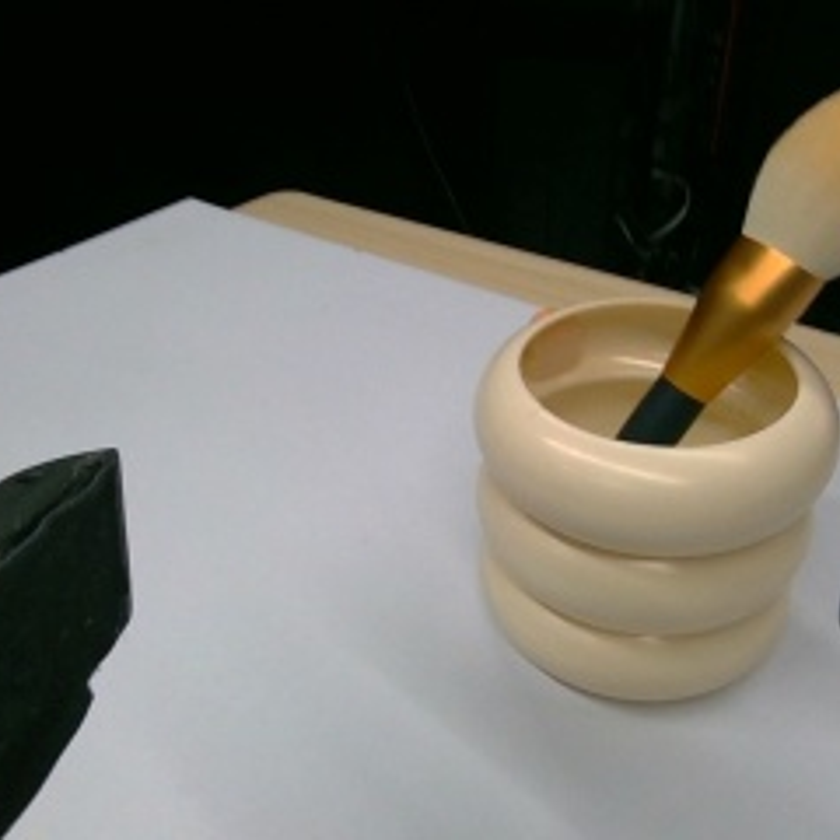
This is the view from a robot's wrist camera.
Suppose two copies of the gold ferrule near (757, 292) slid sideways at the same speed in opposite directions. Which way, right or left, is the one that exits the photo last going? Format: JSON
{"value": "left"}
If this photo were printed as a transparency, would the cup appear on the right or left when viewed face-up? Format: JSON
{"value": "right"}
